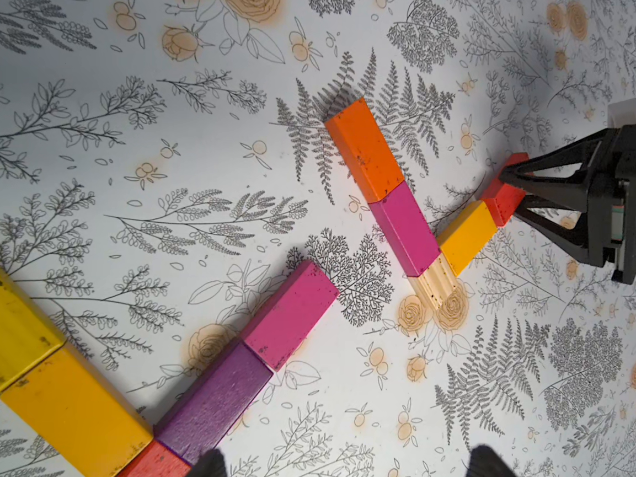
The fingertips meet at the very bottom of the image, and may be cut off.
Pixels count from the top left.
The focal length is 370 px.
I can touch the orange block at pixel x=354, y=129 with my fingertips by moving 0.8 cm to the right, 4.5 cm up and 19.1 cm forward.
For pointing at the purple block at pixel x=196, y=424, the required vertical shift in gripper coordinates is down.
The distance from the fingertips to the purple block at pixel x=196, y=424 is 13.2 cm.
